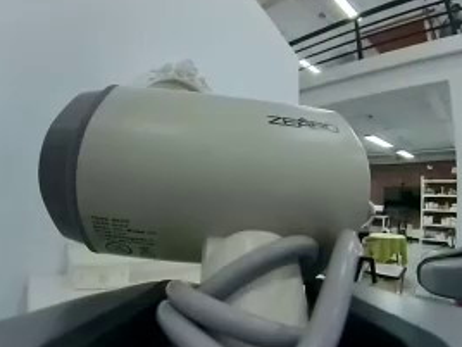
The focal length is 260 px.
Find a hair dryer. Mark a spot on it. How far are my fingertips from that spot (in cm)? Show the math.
Where the fingertips would meet: at (260, 274), depth ~ 11.0 cm
Hair dryer: at (211, 170), depth ~ 9.5 cm
Forward = object depth - fingertip depth = 9.5 - 11.0 = -1.5 cm
Right of the fingertips ~ -1.9 cm
Down from the fingertips ~ -4.8 cm
Distance = sqrt(forward**2 + right**2 + down**2) = sqrt((-1.5)**2 + (-1.9)**2 + (-4.8)**2) = 5.4 cm
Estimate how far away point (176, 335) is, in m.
0.075
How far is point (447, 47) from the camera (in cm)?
236.5
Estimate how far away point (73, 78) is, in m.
0.773
